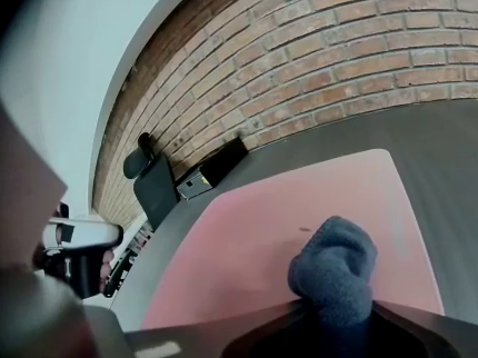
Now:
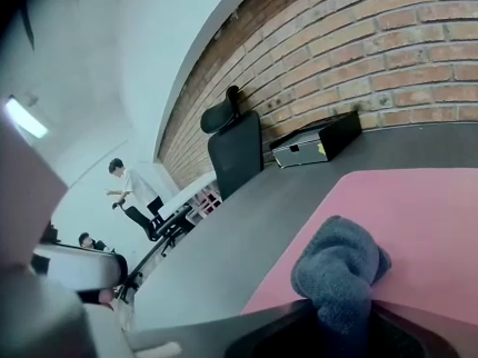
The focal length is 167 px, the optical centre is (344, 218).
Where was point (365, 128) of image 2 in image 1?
[250, 149]
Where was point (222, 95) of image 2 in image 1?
[136, 142]
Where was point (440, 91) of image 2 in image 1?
[295, 105]
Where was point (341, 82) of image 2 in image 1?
[222, 116]
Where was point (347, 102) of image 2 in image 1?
[231, 131]
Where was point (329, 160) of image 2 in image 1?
[214, 187]
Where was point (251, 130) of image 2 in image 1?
[164, 170]
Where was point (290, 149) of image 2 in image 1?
[187, 184]
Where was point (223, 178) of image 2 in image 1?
[152, 217]
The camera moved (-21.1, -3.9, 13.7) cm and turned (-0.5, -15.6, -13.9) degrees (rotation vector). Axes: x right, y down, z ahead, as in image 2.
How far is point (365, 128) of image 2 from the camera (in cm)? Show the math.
Same point in image 1: (250, 149)
Lens distortion: too large to triangulate
Depth by eye: about 56.2 cm
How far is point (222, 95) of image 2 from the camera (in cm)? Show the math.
Same point in image 1: (136, 142)
Lens distortion: too large to triangulate
Depth by eye: about 68.9 cm
